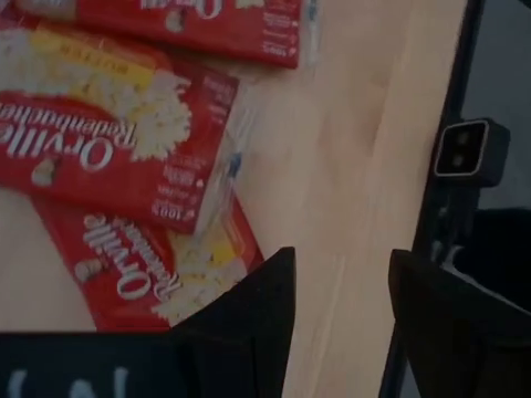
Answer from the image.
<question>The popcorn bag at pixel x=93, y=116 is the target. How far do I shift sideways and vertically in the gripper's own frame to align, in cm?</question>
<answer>Shift 13.0 cm to the left and 3.3 cm up.</answer>
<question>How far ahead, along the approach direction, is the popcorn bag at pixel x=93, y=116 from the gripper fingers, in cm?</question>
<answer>It's 10.0 cm.</answer>
